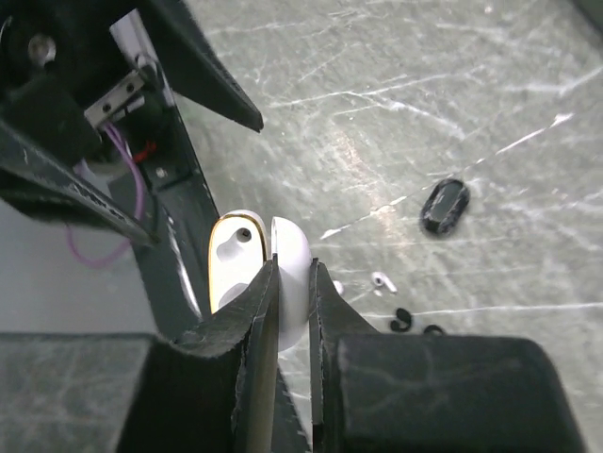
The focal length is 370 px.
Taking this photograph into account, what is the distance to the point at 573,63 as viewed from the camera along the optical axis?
1.457ft

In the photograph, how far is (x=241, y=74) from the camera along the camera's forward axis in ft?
1.710

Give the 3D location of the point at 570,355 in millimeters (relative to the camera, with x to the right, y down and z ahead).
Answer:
(261, 130, 365)

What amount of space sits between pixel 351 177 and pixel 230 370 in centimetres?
41.0

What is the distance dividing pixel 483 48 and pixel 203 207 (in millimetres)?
412

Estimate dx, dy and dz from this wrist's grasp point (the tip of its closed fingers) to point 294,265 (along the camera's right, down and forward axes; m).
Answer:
(0.000, -0.004, -0.014)

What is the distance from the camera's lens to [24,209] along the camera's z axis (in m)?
0.190

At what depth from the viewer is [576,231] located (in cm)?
39.4

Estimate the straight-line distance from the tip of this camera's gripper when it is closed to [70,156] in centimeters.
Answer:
15.3

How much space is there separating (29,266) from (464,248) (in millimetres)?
552

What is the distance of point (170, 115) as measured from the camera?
514 mm

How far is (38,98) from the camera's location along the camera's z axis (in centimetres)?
18.2

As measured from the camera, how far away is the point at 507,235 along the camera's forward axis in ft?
1.328

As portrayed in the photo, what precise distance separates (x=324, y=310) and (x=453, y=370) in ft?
0.210

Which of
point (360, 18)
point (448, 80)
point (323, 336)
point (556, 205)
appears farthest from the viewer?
point (360, 18)

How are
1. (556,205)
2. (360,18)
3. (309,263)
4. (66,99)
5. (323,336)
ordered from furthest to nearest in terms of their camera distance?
(360,18) → (556,205) → (66,99) → (309,263) → (323,336)

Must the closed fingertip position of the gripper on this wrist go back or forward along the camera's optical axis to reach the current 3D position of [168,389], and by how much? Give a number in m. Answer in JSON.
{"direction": "back", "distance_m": 0.108}

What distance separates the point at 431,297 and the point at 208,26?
0.496 metres

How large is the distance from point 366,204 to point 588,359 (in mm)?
271

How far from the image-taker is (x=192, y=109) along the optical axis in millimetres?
519

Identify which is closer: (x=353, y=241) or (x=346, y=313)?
(x=346, y=313)

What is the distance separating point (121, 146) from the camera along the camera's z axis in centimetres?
50.9

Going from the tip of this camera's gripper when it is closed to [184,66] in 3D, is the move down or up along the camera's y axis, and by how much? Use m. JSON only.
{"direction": "up", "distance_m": 0.109}

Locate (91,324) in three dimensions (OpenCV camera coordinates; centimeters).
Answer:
(-26.7, 12.3, 45.3)

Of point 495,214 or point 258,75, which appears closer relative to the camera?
point 495,214

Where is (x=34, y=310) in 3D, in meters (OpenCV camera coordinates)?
(-0.352, 0.111, 0.471)

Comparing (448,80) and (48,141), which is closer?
(48,141)
